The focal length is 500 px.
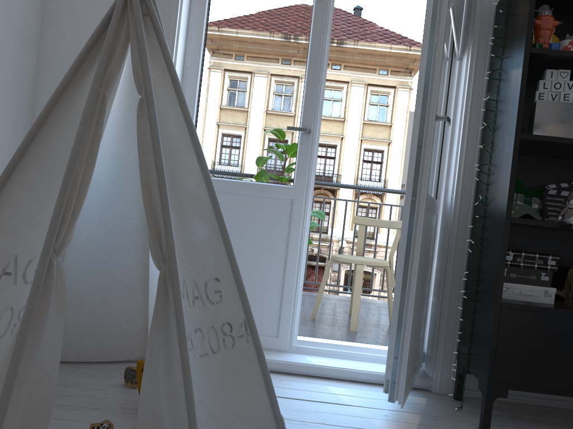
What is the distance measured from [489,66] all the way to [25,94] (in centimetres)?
199

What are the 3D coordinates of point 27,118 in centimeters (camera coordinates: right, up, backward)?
(-114, 44, -218)

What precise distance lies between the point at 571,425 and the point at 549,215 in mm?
818

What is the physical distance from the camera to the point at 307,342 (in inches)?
92.3

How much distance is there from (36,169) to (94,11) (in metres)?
1.15

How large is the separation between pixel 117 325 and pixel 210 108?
1057 mm

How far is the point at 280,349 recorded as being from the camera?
2311mm

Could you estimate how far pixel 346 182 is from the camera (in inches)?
962

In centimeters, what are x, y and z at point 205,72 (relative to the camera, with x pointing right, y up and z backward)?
(-38, 68, -233)

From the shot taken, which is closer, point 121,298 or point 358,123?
point 121,298

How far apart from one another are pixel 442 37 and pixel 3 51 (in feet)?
5.50

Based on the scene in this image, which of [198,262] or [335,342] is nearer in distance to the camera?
[198,262]

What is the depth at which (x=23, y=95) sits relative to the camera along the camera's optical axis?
213 cm

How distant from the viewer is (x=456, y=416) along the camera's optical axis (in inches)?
74.2

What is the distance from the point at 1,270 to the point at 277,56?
5.02 feet

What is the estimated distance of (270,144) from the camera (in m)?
2.32

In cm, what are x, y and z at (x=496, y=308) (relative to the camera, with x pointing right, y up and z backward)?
(75, -32, -176)

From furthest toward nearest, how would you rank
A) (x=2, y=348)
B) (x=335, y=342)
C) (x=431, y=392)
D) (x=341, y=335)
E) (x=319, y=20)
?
(x=341, y=335) > (x=335, y=342) > (x=319, y=20) > (x=431, y=392) > (x=2, y=348)

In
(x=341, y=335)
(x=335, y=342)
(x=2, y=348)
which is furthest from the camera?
(x=341, y=335)

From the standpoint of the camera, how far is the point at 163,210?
4.24ft

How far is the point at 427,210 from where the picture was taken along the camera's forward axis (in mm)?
1844

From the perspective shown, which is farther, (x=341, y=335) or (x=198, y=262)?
(x=341, y=335)

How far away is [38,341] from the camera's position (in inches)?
44.5
